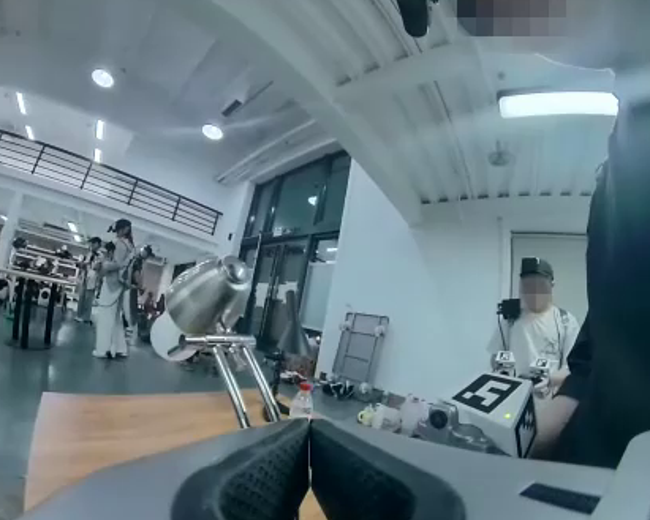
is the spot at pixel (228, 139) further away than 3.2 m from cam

Yep

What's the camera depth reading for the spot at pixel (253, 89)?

4.2 m

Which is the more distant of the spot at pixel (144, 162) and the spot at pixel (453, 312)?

The spot at pixel (144, 162)

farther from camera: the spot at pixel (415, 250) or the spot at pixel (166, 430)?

The spot at pixel (415, 250)

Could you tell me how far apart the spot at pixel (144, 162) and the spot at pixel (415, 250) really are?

6.6 m

